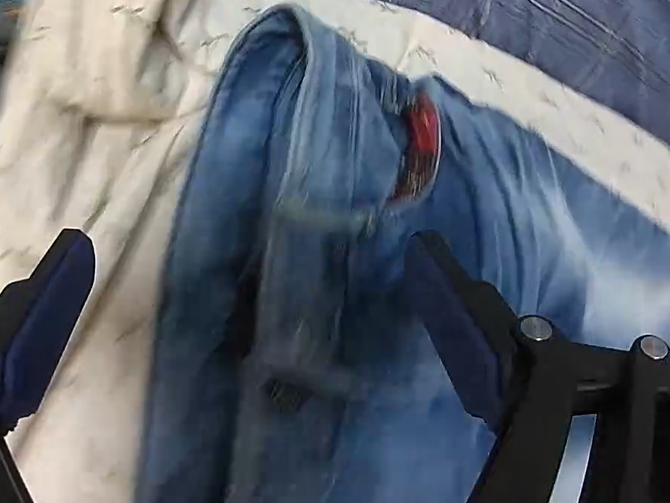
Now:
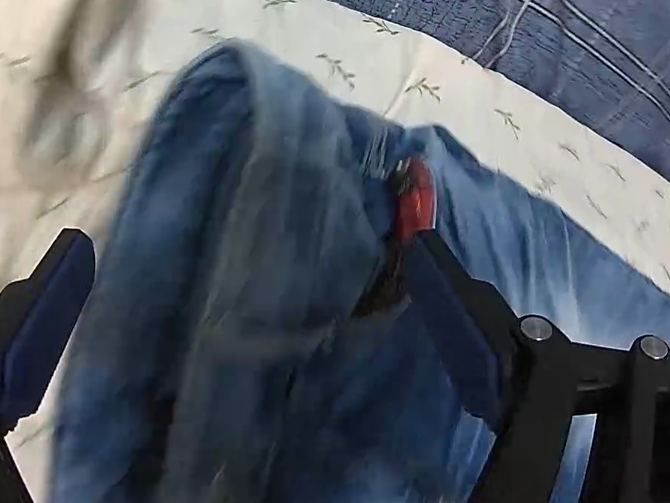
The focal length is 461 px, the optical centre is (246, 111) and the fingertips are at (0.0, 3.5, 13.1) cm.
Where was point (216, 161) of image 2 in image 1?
[273, 97]
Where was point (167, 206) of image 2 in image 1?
[238, 129]
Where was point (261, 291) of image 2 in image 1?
[318, 177]
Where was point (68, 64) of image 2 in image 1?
[163, 22]
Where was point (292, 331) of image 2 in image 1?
[343, 208]
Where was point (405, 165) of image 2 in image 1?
[413, 100]
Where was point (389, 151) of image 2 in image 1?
[399, 93]
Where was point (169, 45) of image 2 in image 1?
[228, 17]
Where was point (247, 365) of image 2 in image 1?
[313, 233]
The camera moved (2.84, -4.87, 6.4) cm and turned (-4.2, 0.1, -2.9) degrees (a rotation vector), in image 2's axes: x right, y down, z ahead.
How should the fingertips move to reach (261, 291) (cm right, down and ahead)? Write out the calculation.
Same point in image 1: (318, 177)
Lens distortion: small
Without the rotation = (318, 177) rotated by (4.2, -0.1, 2.9) degrees = (314, 146)
Parallax in y = 146 - 291 = -145 px
Pixels from centre = 146 - 111 = 35 px
Depth = (focal length × move down - pixels from centre × move ahead) / parallax = (461 × (-4.87) - 35 × 6.4) / (-145) = (-2245.07 - 224) / (-145) = -2469.07 / (-145) = 17.0 cm
Right of the camera ≈ 0.6 cm
Down from the camera ≈ 7.0 cm
From the fingertips = (right, down, depth) - fingertips = (0.6, 7.0, 17.0) - (0.0, 3.5, 13.1) = (0.6, 3.5, 3.9) cm
Between the fingers? no
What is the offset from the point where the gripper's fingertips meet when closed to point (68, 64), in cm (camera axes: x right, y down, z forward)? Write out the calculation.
Same point in image 1: (163, 22)
Lens distortion: too large to triangulate
Depth ≈ 17.9 cm
Right of the camera ≈ -7.3 cm
Down from the camera ≈ -1.9 cm
From the fingertips = (right, down, depth) - fingertips = (-7.3, -1.9, 17.9) - (0.0, 3.5, 13.1) = (-7.3, -5.4, 4.8) cm
Between the fingers? no
